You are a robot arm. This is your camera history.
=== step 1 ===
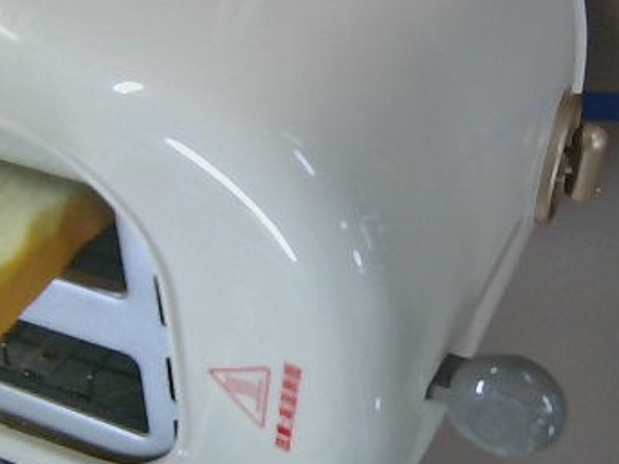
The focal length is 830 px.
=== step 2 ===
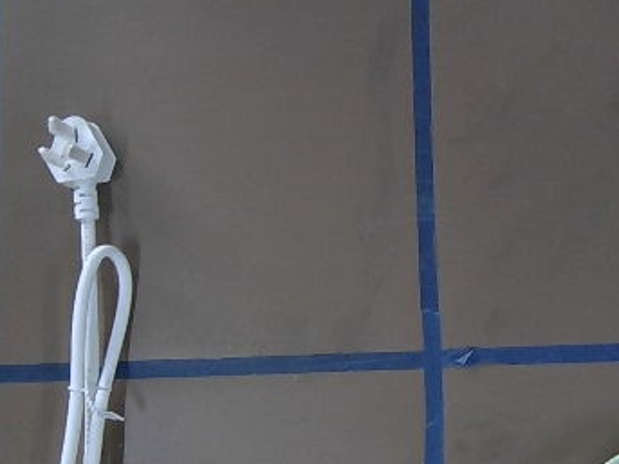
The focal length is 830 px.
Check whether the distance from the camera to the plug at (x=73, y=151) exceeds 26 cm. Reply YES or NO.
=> YES
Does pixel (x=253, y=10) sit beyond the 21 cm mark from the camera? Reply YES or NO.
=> YES
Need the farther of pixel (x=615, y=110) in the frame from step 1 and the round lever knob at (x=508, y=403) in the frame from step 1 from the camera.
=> pixel (x=615, y=110) in the frame from step 1
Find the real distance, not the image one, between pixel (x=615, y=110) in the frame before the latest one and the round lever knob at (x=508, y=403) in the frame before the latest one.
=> ~14.5 cm
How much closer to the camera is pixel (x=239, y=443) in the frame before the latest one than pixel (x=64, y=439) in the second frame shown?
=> 29.6 cm
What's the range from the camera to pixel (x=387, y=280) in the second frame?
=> ~45.6 cm
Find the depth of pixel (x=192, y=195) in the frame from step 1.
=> ~14.3 cm
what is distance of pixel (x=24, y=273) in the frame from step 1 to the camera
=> ~16.7 cm
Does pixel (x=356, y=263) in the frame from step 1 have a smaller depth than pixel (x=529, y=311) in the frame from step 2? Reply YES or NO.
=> YES
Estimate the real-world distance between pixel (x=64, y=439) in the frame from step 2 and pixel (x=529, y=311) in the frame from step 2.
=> ~26.3 cm
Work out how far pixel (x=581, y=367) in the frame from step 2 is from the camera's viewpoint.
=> ~43.7 cm
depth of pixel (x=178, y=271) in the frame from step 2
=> ~47.2 cm
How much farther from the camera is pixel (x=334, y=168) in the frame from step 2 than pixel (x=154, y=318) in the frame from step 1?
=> 29.7 cm
